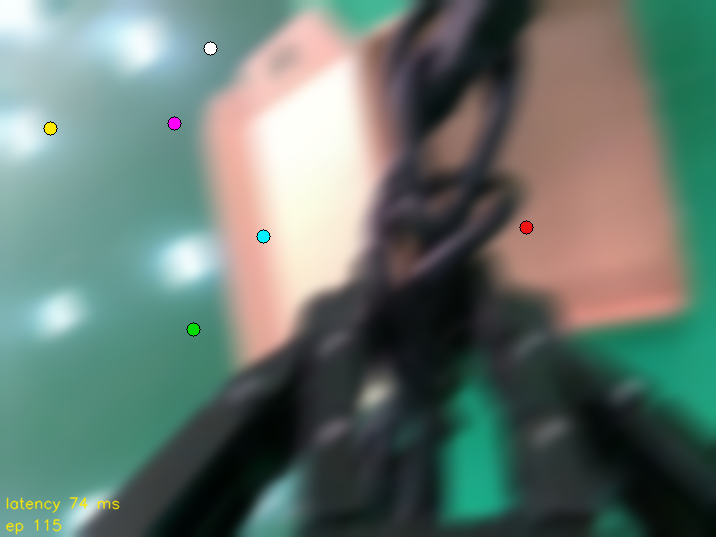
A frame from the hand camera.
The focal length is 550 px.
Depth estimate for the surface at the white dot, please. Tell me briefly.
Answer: 24.1 inches.
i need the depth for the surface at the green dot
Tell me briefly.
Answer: 25.4 inches from the camera.
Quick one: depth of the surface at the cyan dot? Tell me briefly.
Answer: Roughly 21.2 inches.
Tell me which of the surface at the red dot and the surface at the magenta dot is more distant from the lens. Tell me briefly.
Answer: That's the surface at the magenta dot.
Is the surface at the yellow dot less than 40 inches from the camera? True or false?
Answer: True.
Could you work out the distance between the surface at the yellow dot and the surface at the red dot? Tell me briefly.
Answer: Roughly 26.5 inches in a straight line.
